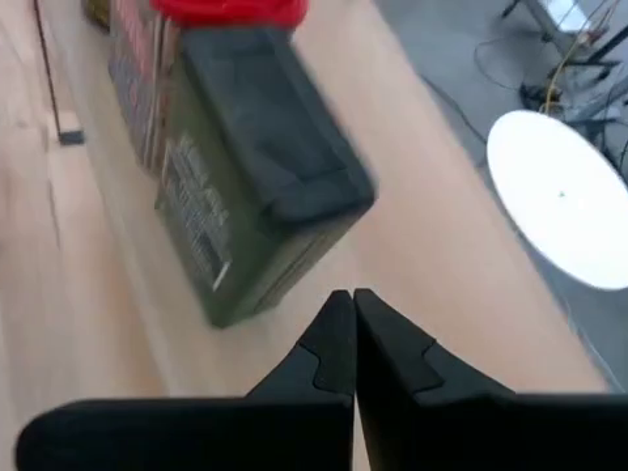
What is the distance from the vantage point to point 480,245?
0.228 meters

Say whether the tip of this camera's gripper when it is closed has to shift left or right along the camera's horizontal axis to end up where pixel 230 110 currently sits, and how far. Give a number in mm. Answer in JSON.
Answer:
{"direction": "left", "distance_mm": 29}

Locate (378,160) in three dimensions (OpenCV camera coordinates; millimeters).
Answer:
(34, -40, 227)

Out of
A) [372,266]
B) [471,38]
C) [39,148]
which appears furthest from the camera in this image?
[471,38]

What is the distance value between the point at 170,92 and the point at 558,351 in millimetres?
216

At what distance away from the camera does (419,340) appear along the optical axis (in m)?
0.075

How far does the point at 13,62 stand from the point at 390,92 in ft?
0.981

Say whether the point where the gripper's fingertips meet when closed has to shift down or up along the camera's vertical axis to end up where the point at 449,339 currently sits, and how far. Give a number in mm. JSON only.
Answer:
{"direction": "down", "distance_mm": 29}

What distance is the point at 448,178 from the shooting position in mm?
242

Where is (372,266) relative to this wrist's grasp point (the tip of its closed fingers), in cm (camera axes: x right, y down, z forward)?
(1.6, -0.5, 8.7)

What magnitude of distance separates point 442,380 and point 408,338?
15 millimetres

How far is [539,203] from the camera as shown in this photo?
0.774 meters

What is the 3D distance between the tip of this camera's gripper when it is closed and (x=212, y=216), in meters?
0.046

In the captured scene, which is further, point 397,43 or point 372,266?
point 397,43

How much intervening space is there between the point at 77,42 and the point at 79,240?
151mm

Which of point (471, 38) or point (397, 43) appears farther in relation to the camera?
point (471, 38)

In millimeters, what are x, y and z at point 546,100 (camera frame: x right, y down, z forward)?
(1250, -728, 2278)

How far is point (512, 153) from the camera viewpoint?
80.9cm

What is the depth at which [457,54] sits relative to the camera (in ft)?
7.388

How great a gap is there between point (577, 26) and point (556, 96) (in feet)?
1.712

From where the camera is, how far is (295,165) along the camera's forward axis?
9.6cm

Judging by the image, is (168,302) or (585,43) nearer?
(168,302)

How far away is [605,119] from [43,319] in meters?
2.970

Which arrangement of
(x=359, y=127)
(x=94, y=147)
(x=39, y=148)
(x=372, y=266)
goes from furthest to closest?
(x=39, y=148) > (x=359, y=127) > (x=372, y=266) > (x=94, y=147)

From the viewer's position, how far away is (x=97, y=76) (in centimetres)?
18.3

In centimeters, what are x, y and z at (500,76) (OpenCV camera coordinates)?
(101.5, -86.5, 230.7)

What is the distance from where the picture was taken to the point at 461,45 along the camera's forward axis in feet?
7.551
